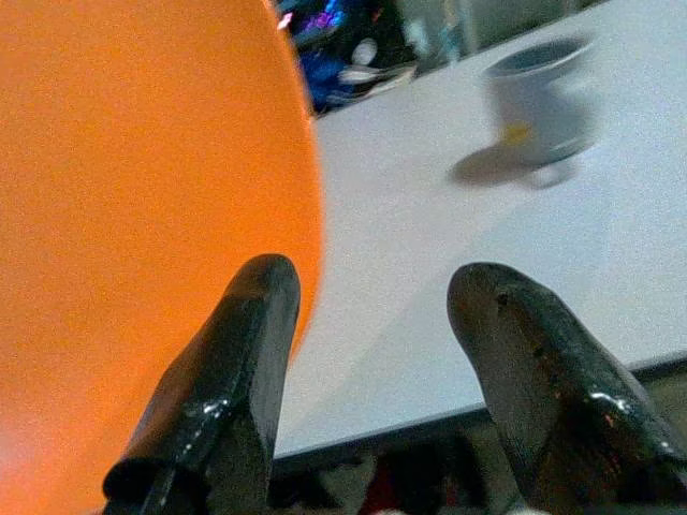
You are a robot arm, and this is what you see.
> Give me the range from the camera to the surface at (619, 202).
It's about 27 cm away.
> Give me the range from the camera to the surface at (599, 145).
It's about 33 cm away.
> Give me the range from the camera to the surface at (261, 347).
It's about 7 cm away.
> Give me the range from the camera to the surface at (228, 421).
It's about 6 cm away.
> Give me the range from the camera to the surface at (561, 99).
It's about 30 cm away.
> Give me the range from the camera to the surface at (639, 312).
It's about 20 cm away.
